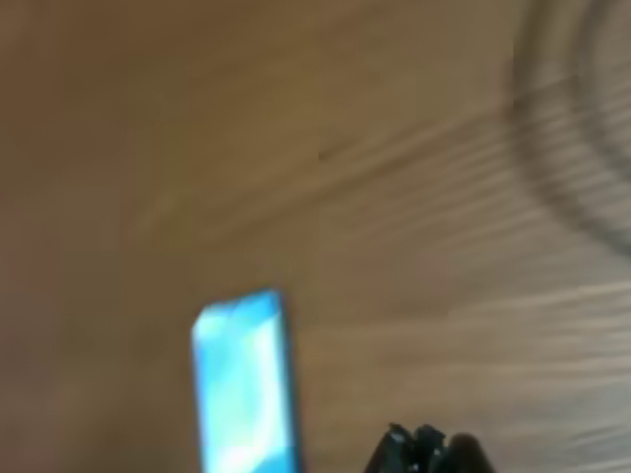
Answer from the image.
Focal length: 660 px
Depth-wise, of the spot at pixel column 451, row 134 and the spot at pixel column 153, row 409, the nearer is the spot at pixel column 451, row 134.
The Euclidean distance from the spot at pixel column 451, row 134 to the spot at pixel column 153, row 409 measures 29.5 centimetres.
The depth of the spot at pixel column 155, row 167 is 55.4 centimetres.
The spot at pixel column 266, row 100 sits 49.4 centimetres from the camera.
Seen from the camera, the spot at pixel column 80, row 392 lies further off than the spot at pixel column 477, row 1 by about 16.1 centimetres.
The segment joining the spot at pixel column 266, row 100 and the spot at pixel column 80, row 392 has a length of 27.4 centimetres.
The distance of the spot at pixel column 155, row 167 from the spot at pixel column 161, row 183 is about 1.7 centimetres.
